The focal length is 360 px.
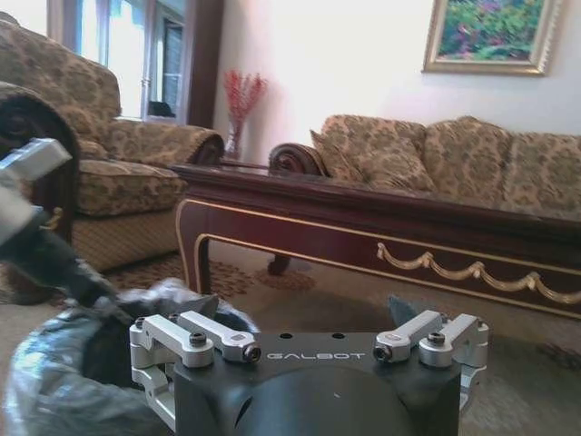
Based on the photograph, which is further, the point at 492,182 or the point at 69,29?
the point at 69,29

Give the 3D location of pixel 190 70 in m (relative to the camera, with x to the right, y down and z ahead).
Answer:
(-0.800, -1.251, 2.947)

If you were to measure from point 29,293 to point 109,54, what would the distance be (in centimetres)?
291.9

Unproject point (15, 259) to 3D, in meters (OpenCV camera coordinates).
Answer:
(-0.259, 0.037, 0.337)

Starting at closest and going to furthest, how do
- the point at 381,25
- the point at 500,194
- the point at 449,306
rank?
1. the point at 449,306
2. the point at 500,194
3. the point at 381,25

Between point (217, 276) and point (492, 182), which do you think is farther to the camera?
point (492, 182)

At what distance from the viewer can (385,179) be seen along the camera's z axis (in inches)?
88.31

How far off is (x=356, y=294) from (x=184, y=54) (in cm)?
246.7

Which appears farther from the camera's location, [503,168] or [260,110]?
[260,110]

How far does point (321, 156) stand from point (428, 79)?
1173mm

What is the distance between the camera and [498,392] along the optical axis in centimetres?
98.2

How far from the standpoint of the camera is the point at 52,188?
110.9 cm

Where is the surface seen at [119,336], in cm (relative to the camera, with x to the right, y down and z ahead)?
(-19.6, 13.6, 41.5)

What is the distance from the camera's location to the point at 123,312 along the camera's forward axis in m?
0.40

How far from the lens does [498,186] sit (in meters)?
2.29

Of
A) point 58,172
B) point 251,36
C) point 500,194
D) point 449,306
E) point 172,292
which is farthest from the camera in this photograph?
point 251,36

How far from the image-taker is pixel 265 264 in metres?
1.91

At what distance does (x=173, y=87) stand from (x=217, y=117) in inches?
18.02

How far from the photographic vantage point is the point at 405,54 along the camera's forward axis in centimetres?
271.5

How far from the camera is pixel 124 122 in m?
1.94

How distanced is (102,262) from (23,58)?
97.9 cm

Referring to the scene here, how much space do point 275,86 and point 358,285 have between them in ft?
6.79

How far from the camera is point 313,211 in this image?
92.4cm
